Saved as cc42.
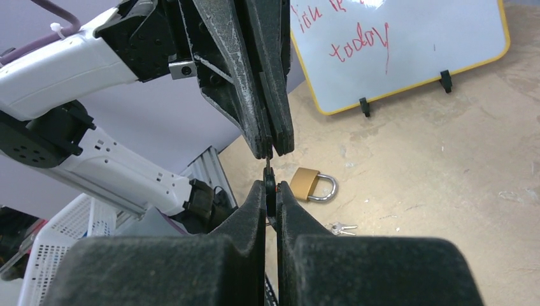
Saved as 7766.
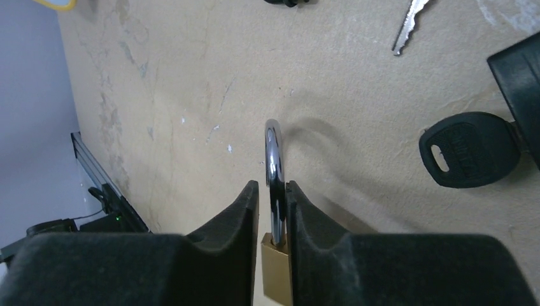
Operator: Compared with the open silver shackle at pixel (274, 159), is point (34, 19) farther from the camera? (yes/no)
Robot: Yes
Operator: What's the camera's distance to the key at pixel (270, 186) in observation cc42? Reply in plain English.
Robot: I'd estimate 13.0 centimetres.
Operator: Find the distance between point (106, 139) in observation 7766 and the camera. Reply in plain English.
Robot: Looks like 46.3 centimetres.
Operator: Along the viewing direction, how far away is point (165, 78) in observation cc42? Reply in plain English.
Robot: I'd estimate 67.1 centimetres.
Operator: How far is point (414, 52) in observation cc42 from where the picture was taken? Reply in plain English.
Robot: Somewhere near 50.7 centimetres.
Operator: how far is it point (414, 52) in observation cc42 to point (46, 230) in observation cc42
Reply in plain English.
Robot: Straight line: 110.7 centimetres.
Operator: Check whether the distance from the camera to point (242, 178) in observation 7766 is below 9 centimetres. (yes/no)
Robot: No
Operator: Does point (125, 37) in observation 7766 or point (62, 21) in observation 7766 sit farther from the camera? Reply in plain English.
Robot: That would be point (62, 21) in observation 7766.
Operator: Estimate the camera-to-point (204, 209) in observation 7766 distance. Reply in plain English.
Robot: Around 28.1 centimetres.
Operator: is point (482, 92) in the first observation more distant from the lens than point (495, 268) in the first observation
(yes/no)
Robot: Yes
